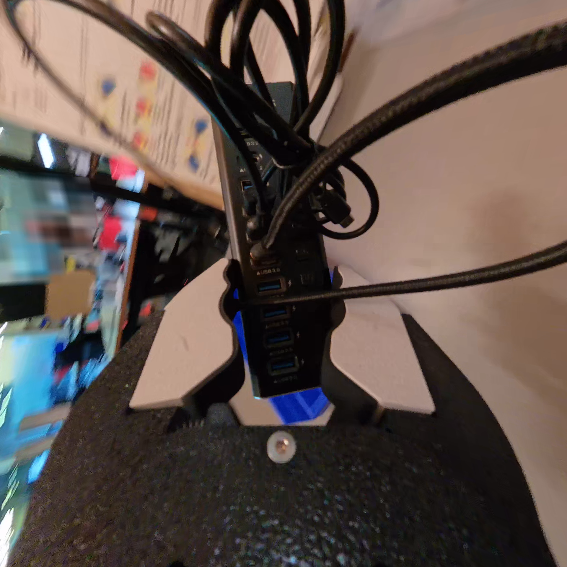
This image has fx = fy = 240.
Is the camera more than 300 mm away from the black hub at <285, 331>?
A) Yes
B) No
B)
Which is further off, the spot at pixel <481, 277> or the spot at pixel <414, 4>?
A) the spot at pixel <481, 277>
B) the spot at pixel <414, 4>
B)
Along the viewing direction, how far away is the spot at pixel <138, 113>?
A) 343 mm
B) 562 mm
A)
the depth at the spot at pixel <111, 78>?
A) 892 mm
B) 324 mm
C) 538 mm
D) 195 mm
B)
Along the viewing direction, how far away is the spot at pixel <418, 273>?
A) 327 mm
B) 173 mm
A)
